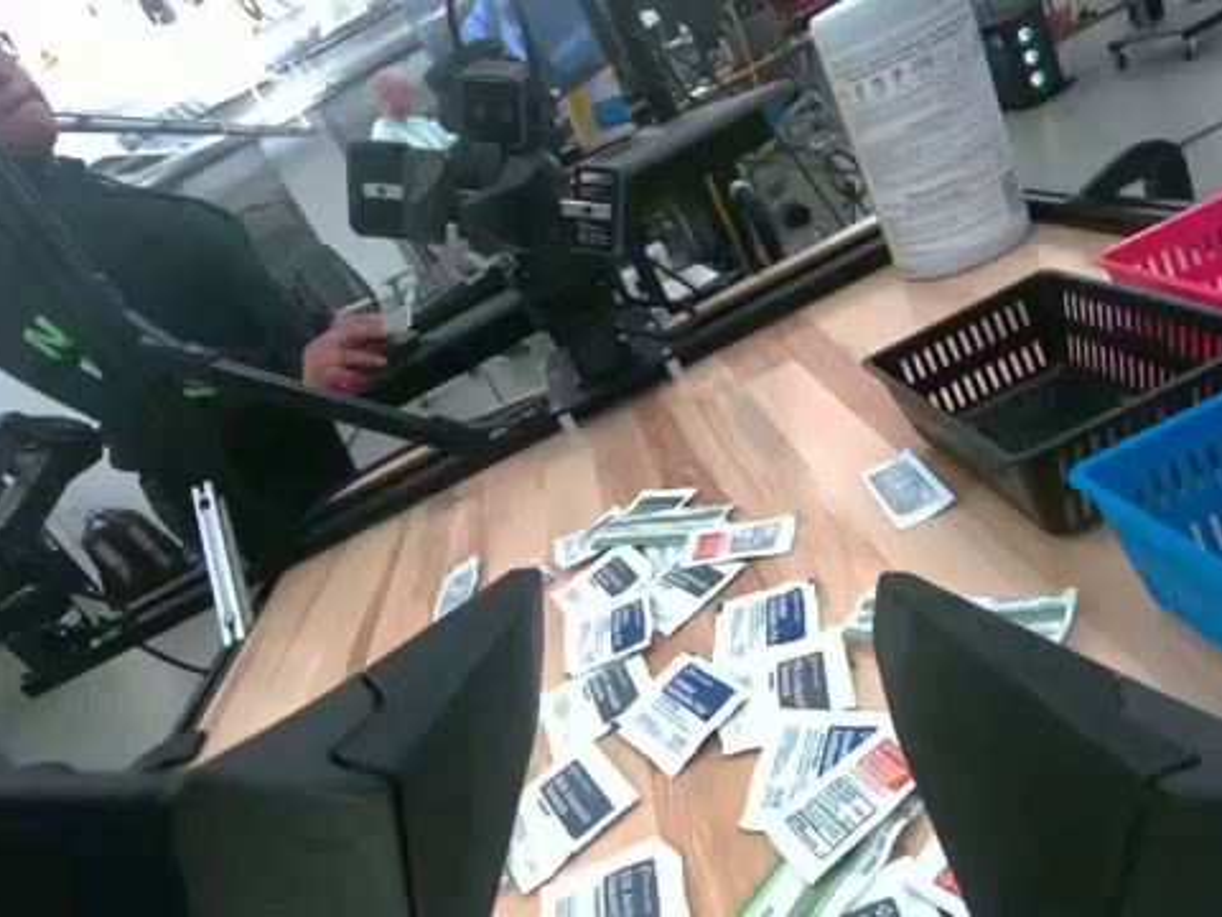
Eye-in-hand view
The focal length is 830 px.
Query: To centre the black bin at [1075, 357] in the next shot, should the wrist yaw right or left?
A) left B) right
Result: B
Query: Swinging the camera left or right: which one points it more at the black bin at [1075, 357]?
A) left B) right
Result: B
